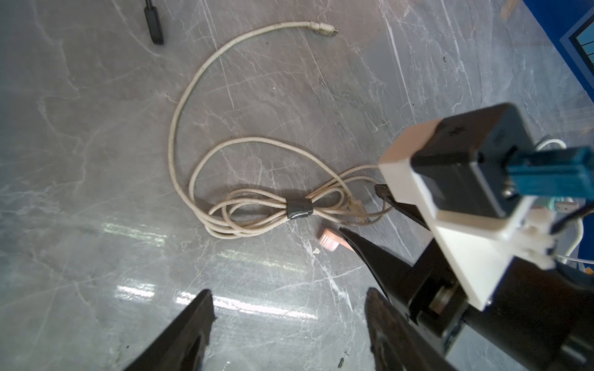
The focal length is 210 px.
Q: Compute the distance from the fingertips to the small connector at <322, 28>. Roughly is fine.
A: About 24 centimeters
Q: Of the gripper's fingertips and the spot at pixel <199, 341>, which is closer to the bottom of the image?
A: The spot at pixel <199, 341>
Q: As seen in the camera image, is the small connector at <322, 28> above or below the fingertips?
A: Above
